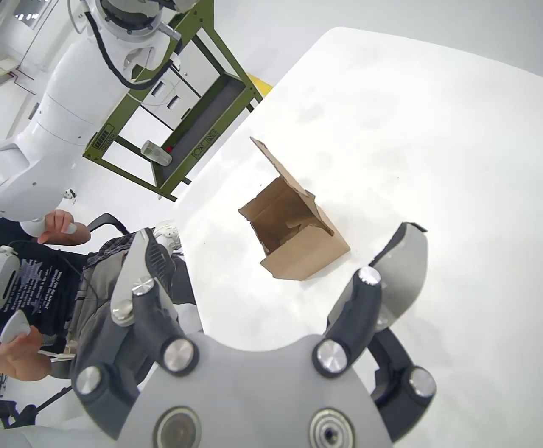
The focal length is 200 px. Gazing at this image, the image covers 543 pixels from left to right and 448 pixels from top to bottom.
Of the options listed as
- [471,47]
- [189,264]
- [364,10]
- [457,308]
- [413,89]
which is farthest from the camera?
[364,10]

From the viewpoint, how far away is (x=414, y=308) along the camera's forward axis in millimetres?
204

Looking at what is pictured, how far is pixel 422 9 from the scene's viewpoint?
89.3 centimetres

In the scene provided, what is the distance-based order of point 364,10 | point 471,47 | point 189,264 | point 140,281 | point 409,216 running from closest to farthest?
1. point 140,281
2. point 409,216
3. point 189,264
4. point 471,47
5. point 364,10

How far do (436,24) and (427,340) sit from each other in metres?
1.365

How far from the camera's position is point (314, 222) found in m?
0.302

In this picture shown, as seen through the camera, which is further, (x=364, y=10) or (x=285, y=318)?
(x=364, y=10)

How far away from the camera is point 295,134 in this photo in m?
0.373

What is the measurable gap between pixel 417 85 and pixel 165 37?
35.6 cm

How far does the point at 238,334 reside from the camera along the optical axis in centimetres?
31.6

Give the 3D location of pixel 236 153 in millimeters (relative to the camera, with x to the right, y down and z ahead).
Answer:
(-73, -136, 451)

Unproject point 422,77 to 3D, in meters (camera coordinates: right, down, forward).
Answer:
(0.221, -0.197, 0.273)

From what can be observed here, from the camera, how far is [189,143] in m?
0.923

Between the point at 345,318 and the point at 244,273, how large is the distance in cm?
29.1

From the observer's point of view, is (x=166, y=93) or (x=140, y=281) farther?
(x=166, y=93)

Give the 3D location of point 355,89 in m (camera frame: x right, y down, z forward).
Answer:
(0.144, -0.208, 0.329)

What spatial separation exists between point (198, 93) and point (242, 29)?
100.5 centimetres

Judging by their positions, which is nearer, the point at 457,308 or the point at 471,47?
the point at 457,308

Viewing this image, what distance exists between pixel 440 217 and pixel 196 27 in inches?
29.32

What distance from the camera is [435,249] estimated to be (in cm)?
21.1

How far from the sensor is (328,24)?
118.5 cm

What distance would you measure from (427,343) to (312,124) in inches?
13.55

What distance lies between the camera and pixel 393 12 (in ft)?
3.210
